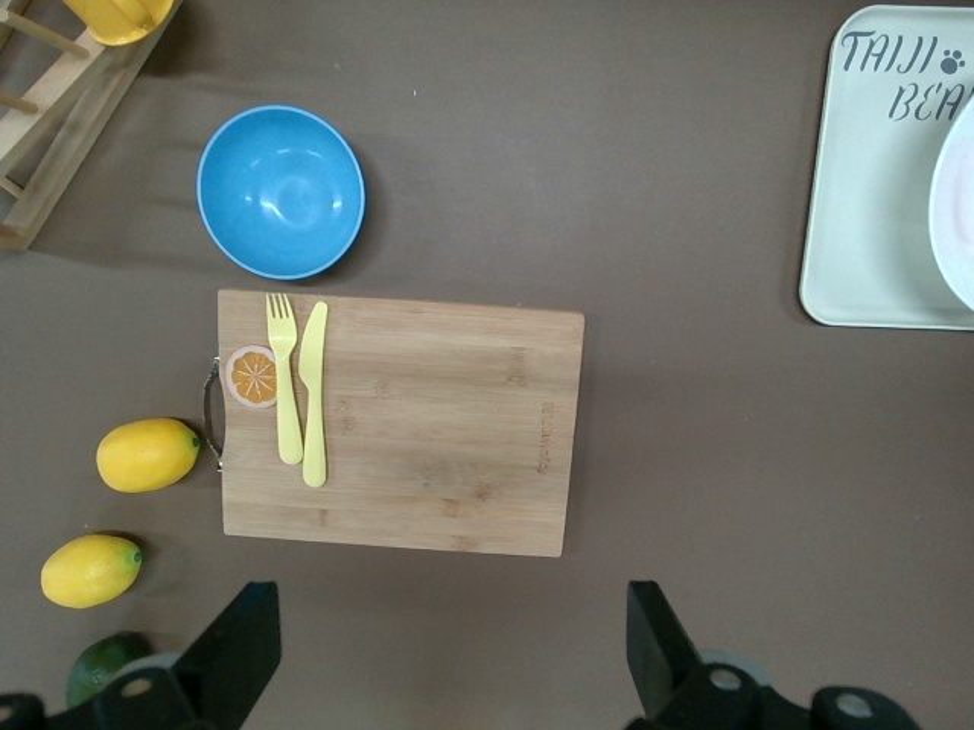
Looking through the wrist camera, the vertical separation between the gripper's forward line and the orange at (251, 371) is 0.030 metres up.
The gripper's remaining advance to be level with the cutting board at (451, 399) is 0.379 metres.
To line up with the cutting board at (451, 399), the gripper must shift left.
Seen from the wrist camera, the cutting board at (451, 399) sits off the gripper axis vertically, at 0.004 metres up.
